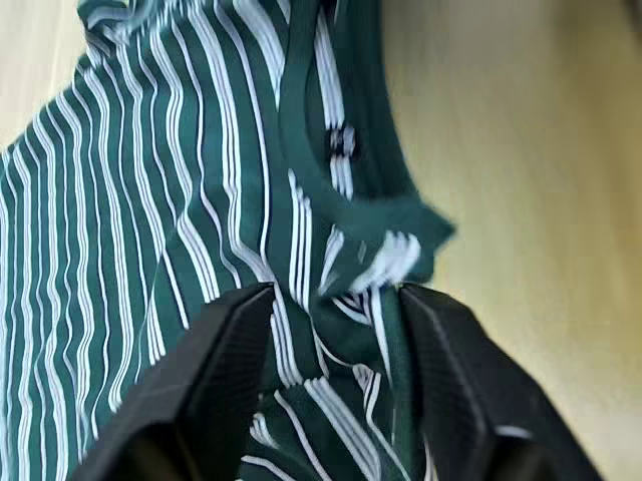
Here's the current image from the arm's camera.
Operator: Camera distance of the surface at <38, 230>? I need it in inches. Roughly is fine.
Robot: 9
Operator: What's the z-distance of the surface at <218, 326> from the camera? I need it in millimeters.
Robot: 69
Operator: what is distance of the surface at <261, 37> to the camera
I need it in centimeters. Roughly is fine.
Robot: 16
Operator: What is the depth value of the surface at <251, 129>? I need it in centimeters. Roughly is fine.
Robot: 16
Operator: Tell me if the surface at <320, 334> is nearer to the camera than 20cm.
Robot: Yes
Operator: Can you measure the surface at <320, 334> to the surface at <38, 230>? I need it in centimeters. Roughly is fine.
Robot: 26
